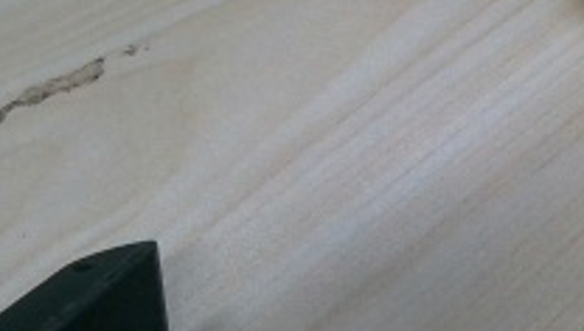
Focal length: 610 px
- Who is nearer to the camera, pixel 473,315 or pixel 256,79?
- pixel 473,315
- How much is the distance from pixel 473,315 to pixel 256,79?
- ~2.6 inches
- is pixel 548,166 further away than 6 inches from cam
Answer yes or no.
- no
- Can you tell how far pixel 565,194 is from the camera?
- ~4.2 inches
